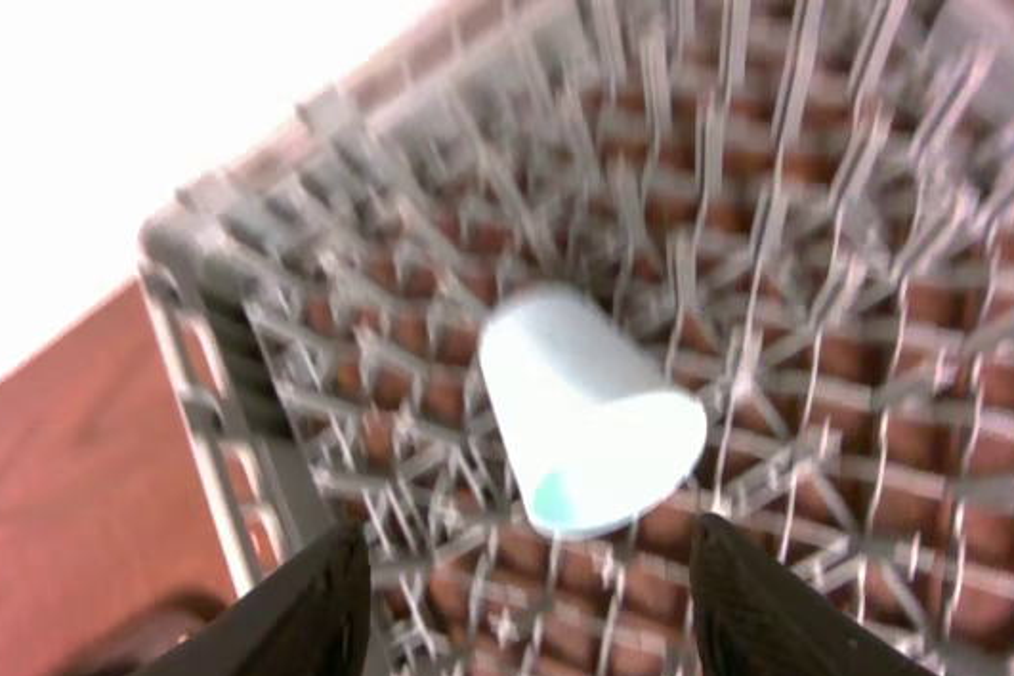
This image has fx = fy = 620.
Confirm or deny: the cup is wider than 10 cm. Reply YES or NO. Answer: NO
How far is the cup from where the picture was taken? Tell me briefly. Answer: 22.5 cm or so.
